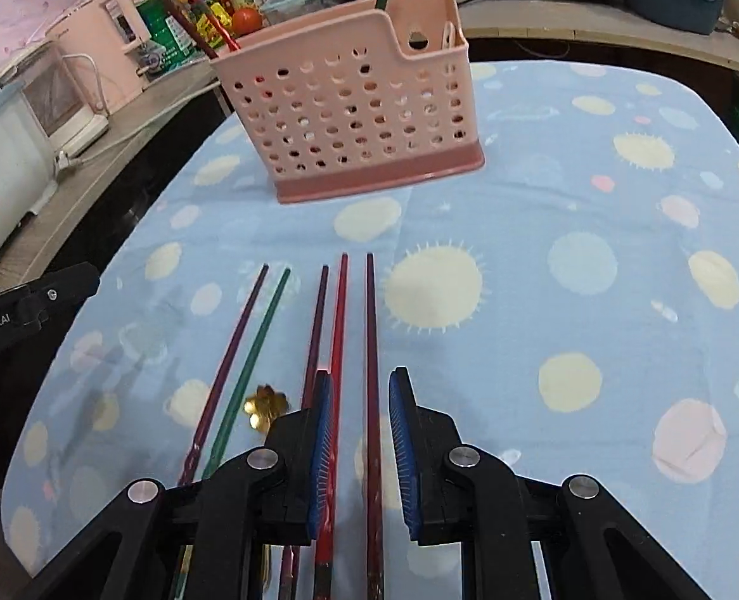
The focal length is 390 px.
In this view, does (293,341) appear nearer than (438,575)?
No

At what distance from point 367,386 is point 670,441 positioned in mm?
172

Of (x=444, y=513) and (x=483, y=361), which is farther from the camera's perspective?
(x=483, y=361)

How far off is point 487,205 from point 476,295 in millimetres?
80

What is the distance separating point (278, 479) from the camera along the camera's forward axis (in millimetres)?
74

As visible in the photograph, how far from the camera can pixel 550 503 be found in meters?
0.07

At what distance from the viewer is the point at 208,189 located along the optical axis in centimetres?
40.1

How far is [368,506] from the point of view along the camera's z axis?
0.18 m

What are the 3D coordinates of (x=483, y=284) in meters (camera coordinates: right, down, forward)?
(0.070, -0.009, 0.236)

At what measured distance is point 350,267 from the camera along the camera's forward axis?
27.4cm

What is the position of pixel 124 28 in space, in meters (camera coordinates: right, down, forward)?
(-0.478, -0.527, 0.517)

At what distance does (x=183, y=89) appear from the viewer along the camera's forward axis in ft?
1.63

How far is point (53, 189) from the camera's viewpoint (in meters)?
0.41

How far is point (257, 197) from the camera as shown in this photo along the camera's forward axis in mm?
363

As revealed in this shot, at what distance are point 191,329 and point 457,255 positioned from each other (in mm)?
204

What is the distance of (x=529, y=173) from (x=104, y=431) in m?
0.39

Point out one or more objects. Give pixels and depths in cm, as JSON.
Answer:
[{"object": "caddy", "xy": [351, 114], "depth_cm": 26.7}]

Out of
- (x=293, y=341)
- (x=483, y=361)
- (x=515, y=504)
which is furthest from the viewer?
(x=293, y=341)
